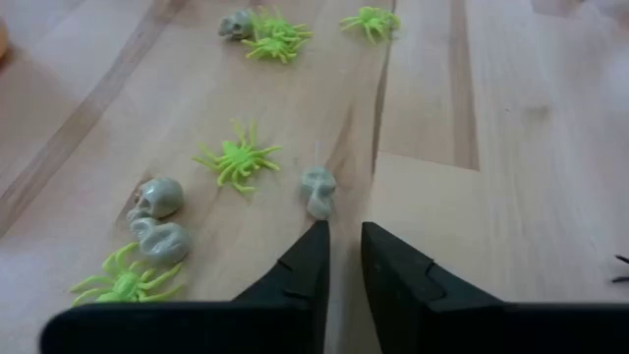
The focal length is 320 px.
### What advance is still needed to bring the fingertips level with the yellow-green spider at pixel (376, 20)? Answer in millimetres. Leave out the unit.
103

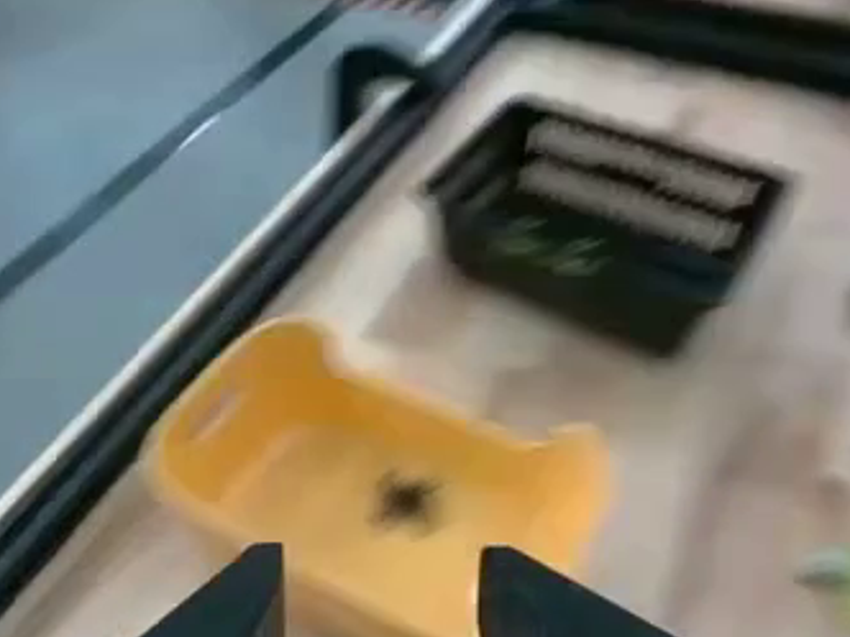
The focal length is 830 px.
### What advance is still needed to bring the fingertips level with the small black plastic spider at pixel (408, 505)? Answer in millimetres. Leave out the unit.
223

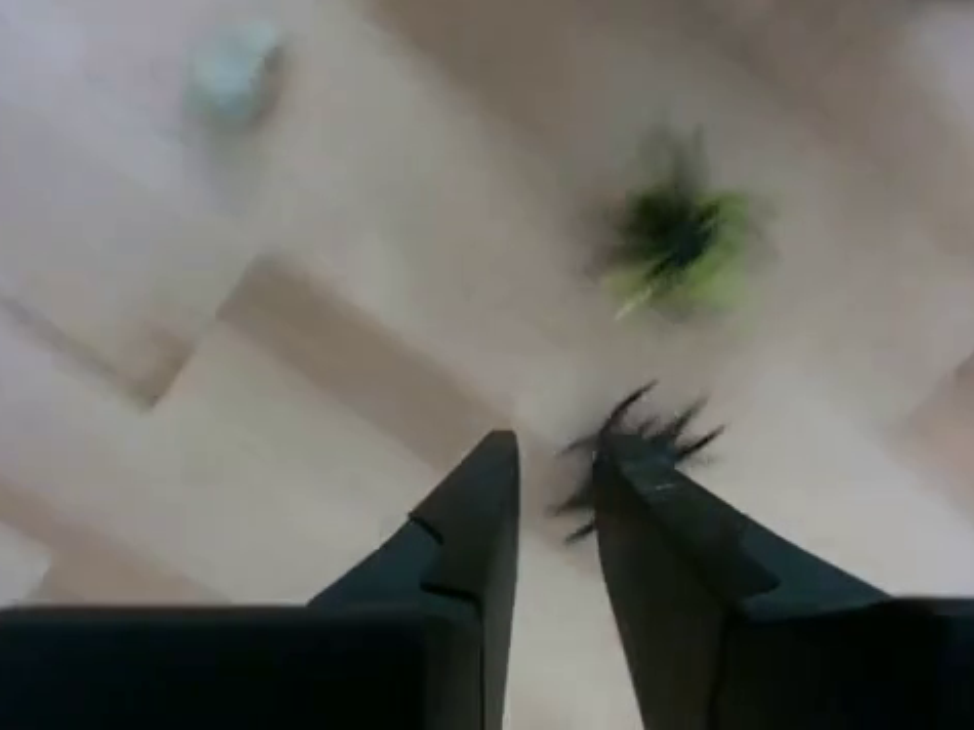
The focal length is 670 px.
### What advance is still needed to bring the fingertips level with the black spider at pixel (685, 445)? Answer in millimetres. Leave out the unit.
30

